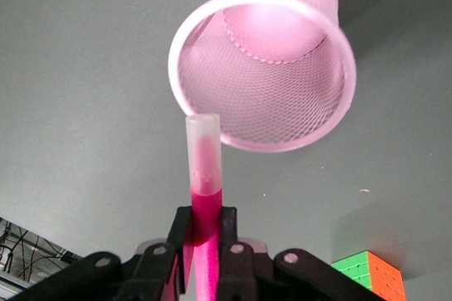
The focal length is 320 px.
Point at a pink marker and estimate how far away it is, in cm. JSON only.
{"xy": [202, 126], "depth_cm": 14.0}
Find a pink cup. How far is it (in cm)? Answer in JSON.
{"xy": [261, 57], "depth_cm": 24.8}
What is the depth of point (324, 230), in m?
0.38
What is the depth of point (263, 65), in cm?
24.3
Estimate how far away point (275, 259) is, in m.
0.11
